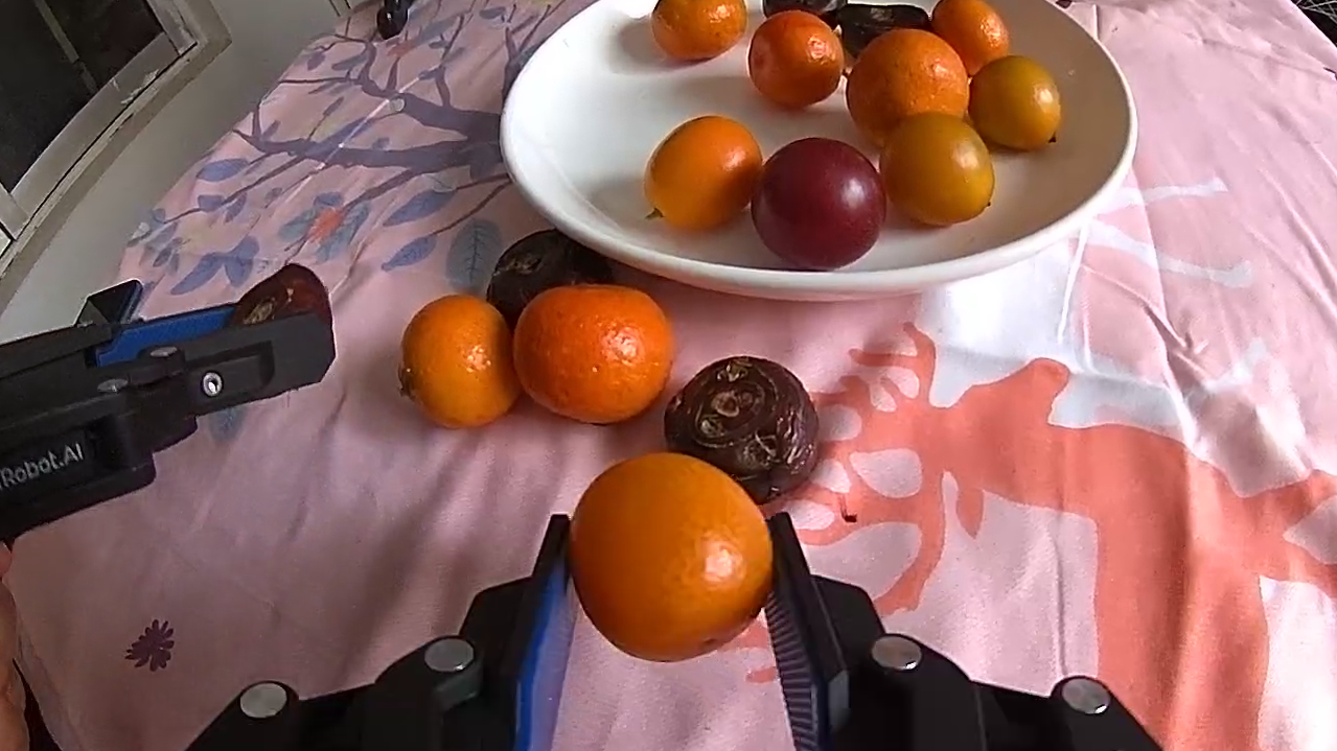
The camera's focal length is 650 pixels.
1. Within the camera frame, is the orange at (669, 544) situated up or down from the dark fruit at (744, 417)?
down
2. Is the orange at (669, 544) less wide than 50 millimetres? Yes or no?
Yes.
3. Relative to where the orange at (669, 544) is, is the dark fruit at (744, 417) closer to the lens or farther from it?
farther
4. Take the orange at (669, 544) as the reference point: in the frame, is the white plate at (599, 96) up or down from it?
up
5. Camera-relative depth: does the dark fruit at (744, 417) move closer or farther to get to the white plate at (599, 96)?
farther
